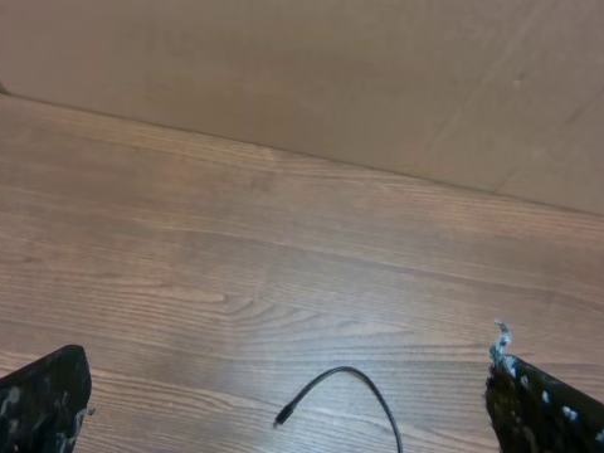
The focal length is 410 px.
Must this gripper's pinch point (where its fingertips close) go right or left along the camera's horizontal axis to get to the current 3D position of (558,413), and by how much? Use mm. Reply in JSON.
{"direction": "right", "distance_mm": 48}

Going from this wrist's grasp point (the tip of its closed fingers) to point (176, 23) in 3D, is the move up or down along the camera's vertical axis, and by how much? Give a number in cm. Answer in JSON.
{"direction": "up", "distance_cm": 28.0}

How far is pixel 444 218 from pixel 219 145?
1.253 feet

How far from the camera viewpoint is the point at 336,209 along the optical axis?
641mm

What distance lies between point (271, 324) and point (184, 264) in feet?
0.481

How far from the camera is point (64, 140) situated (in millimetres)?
628

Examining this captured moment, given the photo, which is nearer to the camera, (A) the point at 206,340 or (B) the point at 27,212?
(A) the point at 206,340

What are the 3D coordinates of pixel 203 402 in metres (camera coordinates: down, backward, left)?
(0.215, -0.498, 0.121)

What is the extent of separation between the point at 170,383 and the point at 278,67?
0.422 metres

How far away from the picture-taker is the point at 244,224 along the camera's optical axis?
60.8 centimetres

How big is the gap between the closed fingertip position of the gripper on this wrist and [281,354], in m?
0.460

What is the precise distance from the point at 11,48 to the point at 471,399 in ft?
2.618

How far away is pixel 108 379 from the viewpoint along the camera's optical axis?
19.46 inches

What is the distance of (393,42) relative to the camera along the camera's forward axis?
1.542ft

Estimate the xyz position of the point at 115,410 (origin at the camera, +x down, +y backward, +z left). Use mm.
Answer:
(220, -481, 223)

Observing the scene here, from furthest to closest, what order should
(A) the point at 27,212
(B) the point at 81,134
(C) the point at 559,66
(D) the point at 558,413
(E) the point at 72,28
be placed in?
(B) the point at 81,134 → (A) the point at 27,212 → (E) the point at 72,28 → (C) the point at 559,66 → (D) the point at 558,413

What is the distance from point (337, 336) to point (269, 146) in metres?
0.320

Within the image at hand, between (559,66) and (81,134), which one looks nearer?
(559,66)

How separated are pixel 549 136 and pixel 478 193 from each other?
15.0cm

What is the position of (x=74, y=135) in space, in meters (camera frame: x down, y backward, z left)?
(-0.144, -0.635, 0.358)

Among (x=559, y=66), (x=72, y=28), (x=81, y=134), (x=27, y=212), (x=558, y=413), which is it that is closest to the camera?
(x=558, y=413)

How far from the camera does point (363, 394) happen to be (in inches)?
20.76

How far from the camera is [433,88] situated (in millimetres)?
520

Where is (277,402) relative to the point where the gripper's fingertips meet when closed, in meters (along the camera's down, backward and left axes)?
(0.185, -0.414, 0.028)

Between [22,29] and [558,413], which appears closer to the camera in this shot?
[558,413]

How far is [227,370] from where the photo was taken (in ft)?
1.696

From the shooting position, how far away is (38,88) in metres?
0.634
